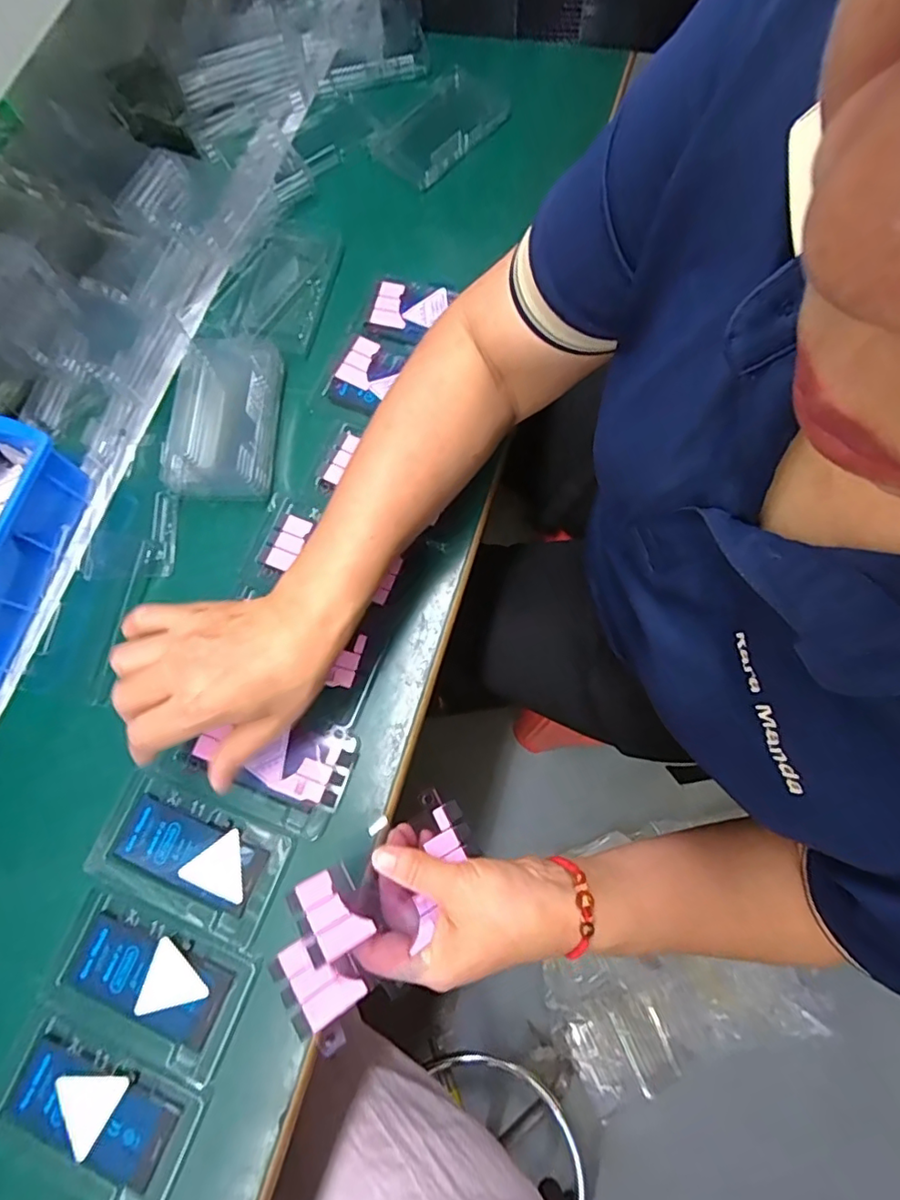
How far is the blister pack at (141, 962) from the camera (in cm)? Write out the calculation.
Edge pixels: (71, 934), (236, 1022)
Physical size ≈ 12.0 cm
Size in the image = √((236 − 71)² + (1022 − 934)²) = 187 px
Focal length ≈ 560 px
Depth = focal length × physical size / size in the image = 560 × 12.0 / 187 = 35.9 cm
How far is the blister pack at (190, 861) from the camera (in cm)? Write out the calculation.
Edge pixels: (109, 816), (272, 895)
Physical size ≈ 12.3 cm
Size in the image = √((272 − 109)² + (895 − 816)²) = 181 px
Depth = focal length × physical size / size in the image = 560 × 12.3 / 181 = 38.1 cm
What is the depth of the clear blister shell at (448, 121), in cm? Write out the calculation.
Edge pixels: (392, 171), (490, 84)
Physical size ≈ 12.8 cm
Size in the image = √((490 − 392)² + (171 − 84)²) = 131 px
Depth = focal length × physical size / size in the image = 560 × 12.8 / 131 = 54.7 cm
